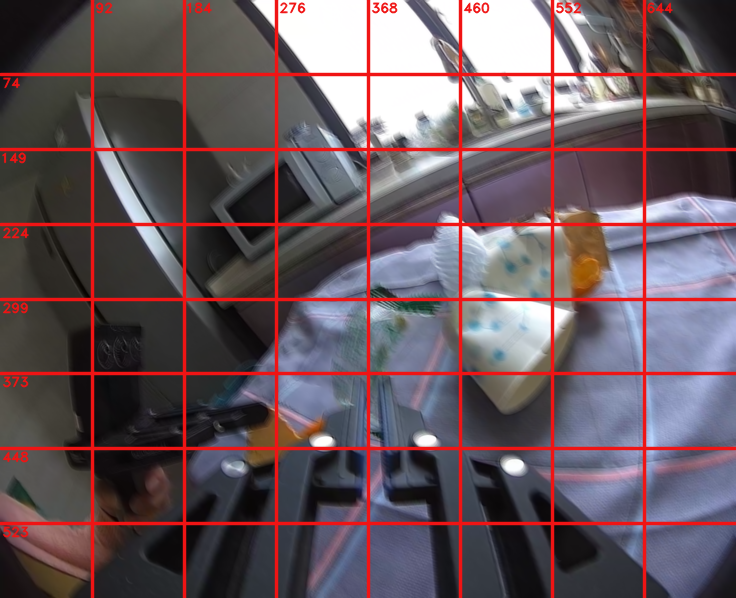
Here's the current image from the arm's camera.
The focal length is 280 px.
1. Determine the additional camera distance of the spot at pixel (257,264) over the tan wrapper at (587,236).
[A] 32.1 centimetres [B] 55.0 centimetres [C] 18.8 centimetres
B
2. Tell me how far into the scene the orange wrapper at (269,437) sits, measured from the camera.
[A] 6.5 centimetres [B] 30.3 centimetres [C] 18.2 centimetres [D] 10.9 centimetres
C
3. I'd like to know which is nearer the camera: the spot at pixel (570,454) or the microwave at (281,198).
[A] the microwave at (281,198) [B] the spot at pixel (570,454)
B
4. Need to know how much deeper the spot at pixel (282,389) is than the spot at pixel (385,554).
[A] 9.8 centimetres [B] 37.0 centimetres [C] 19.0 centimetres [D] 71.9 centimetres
C
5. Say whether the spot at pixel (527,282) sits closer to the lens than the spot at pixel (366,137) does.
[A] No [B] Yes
B
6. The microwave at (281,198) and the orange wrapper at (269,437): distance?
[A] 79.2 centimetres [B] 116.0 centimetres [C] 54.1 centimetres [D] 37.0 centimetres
A
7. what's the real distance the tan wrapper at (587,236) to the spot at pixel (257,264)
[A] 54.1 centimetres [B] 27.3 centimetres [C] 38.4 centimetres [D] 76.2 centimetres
D
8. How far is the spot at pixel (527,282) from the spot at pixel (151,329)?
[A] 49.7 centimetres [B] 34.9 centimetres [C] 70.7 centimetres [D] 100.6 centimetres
D
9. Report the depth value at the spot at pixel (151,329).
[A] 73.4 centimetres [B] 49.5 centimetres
A
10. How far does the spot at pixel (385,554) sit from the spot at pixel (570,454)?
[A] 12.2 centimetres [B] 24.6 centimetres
A
